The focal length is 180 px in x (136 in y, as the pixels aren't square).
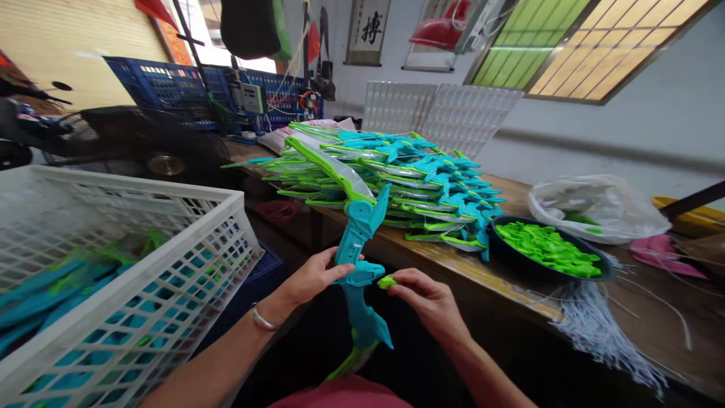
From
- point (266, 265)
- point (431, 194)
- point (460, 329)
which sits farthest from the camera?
point (266, 265)

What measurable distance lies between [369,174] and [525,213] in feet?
2.867

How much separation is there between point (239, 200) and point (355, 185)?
1.323 ft

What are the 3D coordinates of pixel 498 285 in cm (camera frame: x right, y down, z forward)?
(38.1, 28.5, 47.5)

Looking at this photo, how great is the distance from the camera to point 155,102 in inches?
38.59

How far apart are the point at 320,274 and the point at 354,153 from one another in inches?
15.17

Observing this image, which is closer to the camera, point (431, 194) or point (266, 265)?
point (431, 194)

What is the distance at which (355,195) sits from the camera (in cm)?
29.2

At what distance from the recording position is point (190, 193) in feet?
1.736

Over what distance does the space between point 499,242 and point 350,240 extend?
0.509 m

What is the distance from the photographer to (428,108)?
0.917 metres

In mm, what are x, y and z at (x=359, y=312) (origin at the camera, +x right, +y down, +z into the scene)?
(9, 264, 331)

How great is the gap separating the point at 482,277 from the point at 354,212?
1.565 feet

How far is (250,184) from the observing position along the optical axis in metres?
1.579

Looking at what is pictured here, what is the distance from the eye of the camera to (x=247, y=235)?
0.640 metres

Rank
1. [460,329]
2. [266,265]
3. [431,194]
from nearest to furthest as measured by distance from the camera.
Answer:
[460,329], [431,194], [266,265]

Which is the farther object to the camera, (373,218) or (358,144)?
(358,144)

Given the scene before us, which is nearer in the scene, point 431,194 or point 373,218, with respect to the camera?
point 373,218

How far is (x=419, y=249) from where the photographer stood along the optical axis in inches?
22.06

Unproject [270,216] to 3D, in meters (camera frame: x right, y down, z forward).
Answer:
(-0.708, 0.135, 1.503)

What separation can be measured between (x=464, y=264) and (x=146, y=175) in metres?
1.357

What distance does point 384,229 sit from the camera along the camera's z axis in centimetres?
60.1

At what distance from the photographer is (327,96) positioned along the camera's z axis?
1.417 m
